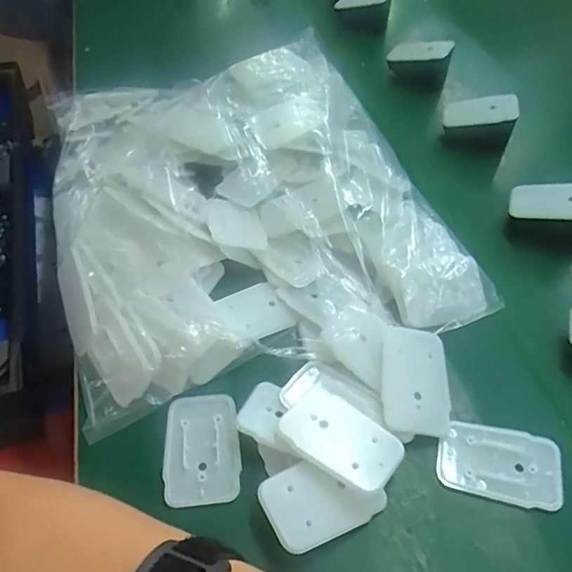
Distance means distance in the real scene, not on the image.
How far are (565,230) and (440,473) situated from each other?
23.1 centimetres

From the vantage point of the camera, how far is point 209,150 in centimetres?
45.1

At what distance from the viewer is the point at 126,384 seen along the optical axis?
346 millimetres

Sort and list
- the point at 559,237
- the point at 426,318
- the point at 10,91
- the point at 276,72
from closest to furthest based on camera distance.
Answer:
1. the point at 426,318
2. the point at 559,237
3. the point at 276,72
4. the point at 10,91

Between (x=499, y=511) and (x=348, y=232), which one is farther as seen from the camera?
(x=348, y=232)

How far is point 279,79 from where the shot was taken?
485mm

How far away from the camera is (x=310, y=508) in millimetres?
300

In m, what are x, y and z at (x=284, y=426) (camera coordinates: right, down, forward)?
(-0.001, 0.082, 0.320)

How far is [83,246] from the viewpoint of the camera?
369 millimetres

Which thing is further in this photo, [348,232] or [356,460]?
[348,232]

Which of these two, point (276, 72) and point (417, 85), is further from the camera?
point (417, 85)

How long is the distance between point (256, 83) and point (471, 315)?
0.274 meters

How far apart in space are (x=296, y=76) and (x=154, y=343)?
10.78 inches

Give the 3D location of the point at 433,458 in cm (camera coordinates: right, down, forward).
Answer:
(8.8, 10.3, 32.9)

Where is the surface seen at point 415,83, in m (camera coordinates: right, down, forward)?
(0.140, -0.220, 0.595)

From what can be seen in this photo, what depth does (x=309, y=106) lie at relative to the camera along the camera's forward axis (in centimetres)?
46.2

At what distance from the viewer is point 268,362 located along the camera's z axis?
360 millimetres

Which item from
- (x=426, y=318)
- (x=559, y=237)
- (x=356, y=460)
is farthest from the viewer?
(x=559, y=237)

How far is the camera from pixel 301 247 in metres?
0.407

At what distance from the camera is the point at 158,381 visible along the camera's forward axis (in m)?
0.349

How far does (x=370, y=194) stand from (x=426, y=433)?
0.595 feet

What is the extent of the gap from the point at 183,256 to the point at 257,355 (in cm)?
9.1

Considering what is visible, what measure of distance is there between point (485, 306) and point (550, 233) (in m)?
0.105
